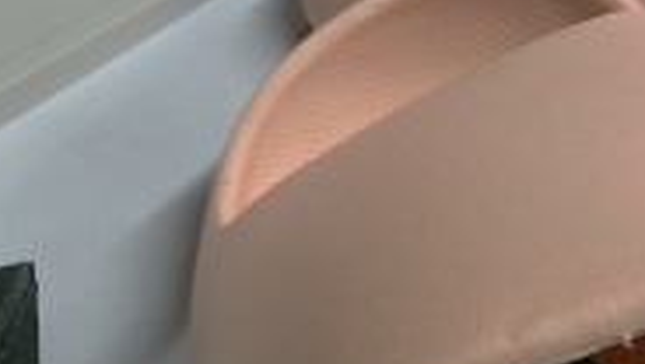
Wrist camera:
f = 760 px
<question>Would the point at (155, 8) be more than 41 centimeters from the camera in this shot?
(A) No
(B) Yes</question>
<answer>A</answer>
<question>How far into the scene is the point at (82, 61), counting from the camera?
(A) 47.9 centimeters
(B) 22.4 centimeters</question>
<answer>B</answer>
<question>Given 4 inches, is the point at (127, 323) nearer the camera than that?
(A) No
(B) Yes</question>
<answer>A</answer>
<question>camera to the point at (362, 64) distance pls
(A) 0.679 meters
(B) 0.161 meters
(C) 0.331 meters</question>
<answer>B</answer>
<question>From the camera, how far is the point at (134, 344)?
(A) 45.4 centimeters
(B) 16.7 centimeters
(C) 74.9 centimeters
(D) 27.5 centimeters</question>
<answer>B</answer>
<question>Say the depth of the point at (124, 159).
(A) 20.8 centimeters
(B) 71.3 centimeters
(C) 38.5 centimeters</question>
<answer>A</answer>
